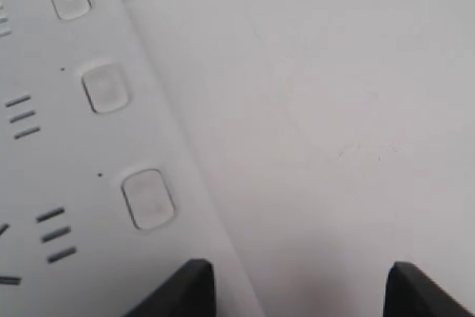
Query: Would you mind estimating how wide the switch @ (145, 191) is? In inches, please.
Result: I'd say 0.4 inches.
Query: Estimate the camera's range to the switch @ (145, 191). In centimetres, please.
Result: Roughly 14.0 centimetres from the viewpoint.
